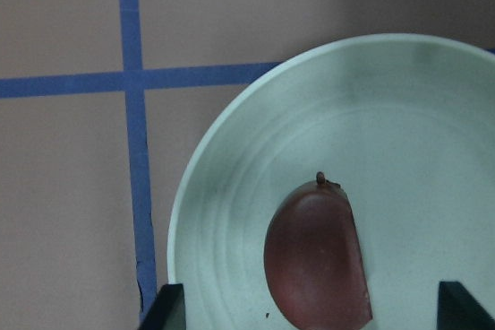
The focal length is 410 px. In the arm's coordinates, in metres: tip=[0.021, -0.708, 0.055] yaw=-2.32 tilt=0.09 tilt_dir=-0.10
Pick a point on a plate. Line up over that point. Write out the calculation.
Plate: pixel (438, 136)
Spot straight below the gripper: (308, 288)
Gap right in the picture: about 0.063 m
Gap up in the picture: about 0.059 m
Picture right, in the arm's axes = (cos(yaw), sin(yaw)) = (cos(-2.32), sin(-2.32)) = (-0.681, -0.732)
Picture up, in the arm's axes = (-sin(yaw), cos(yaw)) = (0.732, -0.681)
Move = gap right * picture right + gap up * picture up = 0.063 * (-0.681, -0.732) + 0.059 * (0.732, -0.681) = (0.000, -0.086) m
Target = tip + move = (0.021, -0.708) + (0.000, -0.086) = (0.021, -0.794) m
Length of the move = sqrt(0.000^2 + (-0.086)^2) = 0.086 m
Lined up before the move (within 0.02 m)? 0.086 >= 0.02, so no
